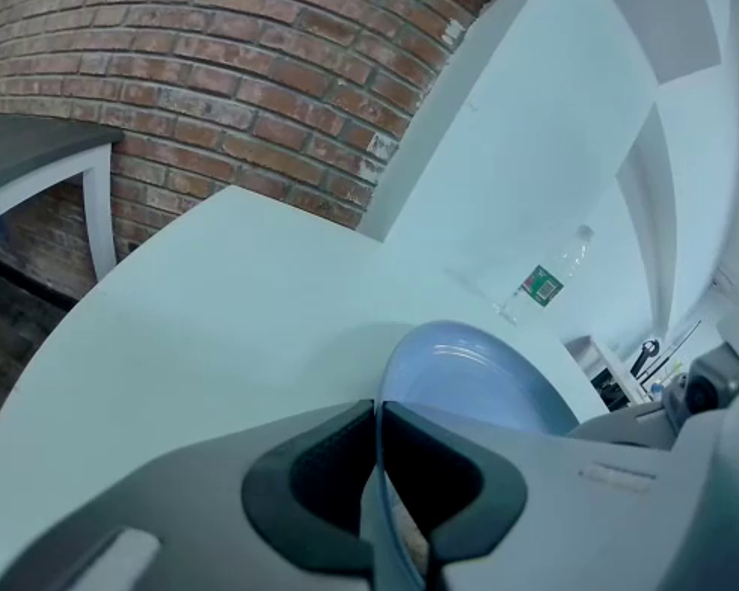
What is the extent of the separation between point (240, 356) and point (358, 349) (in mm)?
87

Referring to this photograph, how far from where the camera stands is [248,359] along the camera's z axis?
0.126 m

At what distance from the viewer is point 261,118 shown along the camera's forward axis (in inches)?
14.65

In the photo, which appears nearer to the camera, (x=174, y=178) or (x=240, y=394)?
(x=240, y=394)

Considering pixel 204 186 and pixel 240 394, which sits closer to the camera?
pixel 240 394

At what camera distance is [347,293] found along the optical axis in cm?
22.9

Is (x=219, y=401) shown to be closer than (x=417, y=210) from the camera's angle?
Yes

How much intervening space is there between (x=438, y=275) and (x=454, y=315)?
110 mm

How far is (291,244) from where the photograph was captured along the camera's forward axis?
0.246 metres

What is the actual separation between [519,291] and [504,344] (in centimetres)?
22.1

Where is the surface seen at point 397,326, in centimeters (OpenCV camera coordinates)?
(2.8, 3.1, 22.7)

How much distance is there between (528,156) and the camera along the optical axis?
308 mm

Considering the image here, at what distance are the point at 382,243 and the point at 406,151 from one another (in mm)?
204

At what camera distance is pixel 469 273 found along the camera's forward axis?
0.453 metres

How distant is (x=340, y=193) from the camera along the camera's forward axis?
504 mm

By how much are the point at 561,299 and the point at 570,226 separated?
0.912ft

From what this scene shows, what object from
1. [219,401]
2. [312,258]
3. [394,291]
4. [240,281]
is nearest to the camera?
[219,401]

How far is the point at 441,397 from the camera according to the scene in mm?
169

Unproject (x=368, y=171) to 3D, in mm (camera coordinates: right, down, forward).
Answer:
(-3, -284, 479)

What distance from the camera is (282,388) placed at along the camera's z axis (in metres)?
0.124

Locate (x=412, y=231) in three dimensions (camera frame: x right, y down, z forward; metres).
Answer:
(0.074, -0.111, 0.381)

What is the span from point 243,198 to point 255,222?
0.070 m

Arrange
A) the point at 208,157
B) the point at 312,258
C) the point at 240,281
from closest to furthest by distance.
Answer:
1. the point at 240,281
2. the point at 312,258
3. the point at 208,157
